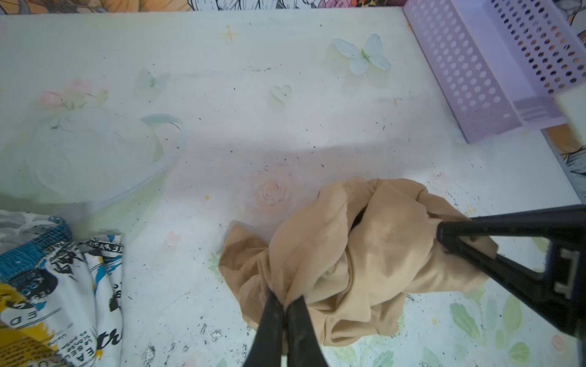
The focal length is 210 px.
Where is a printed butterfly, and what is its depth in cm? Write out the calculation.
Position in the image: (147, 80)
Edges: (137, 77), (166, 83)
Apparent span = sqrt((166 - 137)**2 + (83 - 77)**2) = 30 px
Actual span ~ 4.2 cm
Distance from the camera = focal length * actual span / apparent span = 210 * 4.2 / 30 = 29.4 cm
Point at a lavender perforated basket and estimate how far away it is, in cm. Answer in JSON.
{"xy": [505, 52], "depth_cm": 46.3}
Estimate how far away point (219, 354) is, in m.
0.232
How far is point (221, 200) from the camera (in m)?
0.278
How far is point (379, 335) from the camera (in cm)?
26.4
